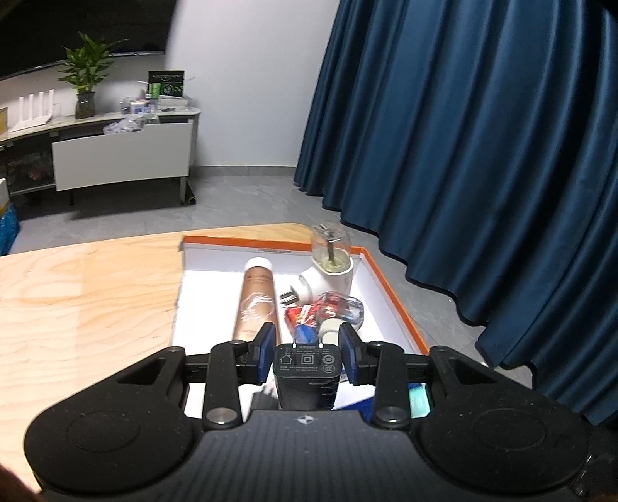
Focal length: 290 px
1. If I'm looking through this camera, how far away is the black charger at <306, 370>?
Roughly 4.5 inches.
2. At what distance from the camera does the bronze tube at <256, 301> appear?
Roughly 11.2 inches.
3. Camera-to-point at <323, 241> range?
It's roughly 12.1 inches from the lens.
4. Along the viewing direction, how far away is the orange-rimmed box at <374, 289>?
Maybe 13.8 inches.
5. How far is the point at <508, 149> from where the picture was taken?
I'd estimate 29.8 inches.
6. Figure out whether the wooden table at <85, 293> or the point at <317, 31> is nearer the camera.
The wooden table at <85, 293> sits closer.
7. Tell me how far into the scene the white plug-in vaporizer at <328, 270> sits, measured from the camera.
Somewhere near 12.0 inches.
